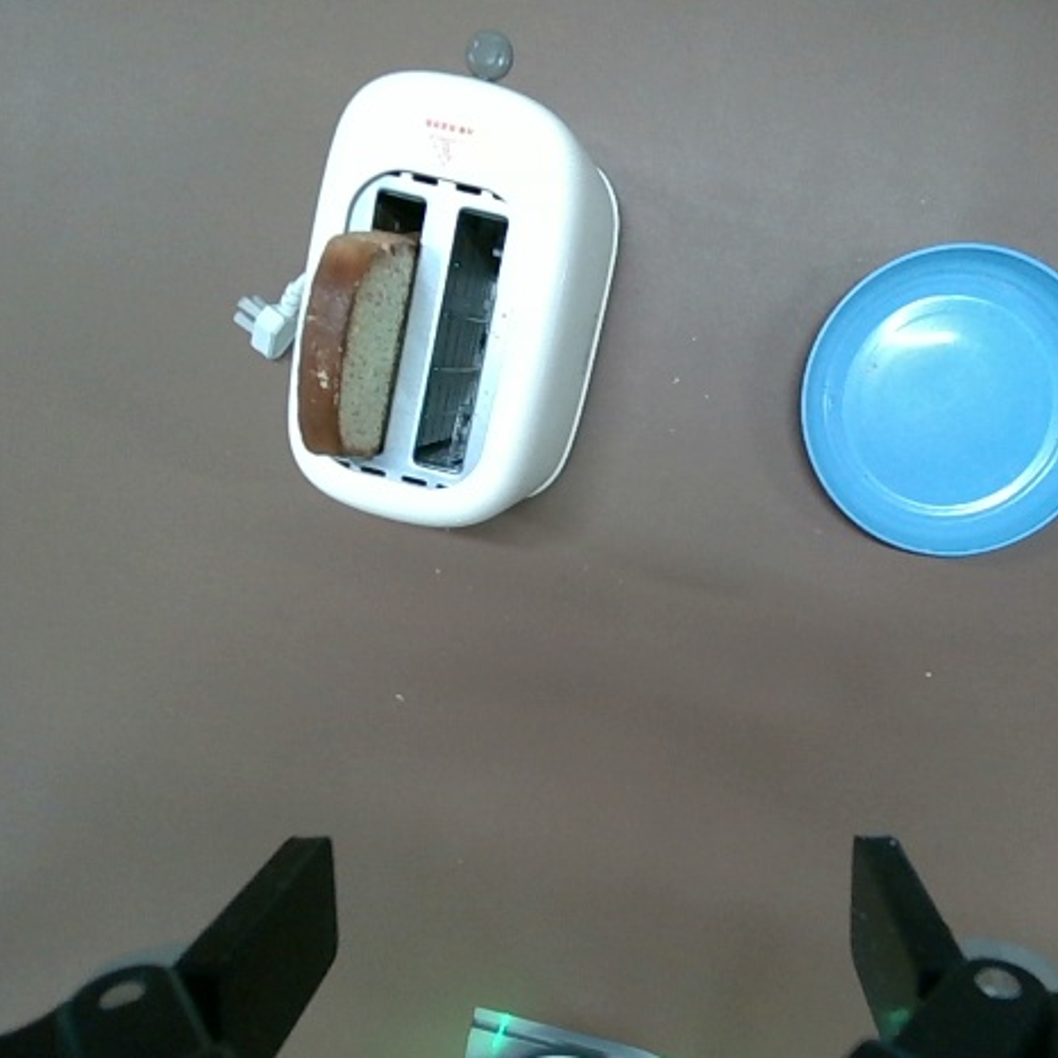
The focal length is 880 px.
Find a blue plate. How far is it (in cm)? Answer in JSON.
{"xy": [959, 371], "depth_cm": 57.0}
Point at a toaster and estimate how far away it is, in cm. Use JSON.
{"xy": [459, 162], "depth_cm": 41.7}
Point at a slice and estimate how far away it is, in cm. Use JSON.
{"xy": [364, 269], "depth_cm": 37.6}
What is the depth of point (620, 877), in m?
0.659
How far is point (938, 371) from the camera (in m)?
0.571
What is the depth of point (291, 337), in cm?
58.9
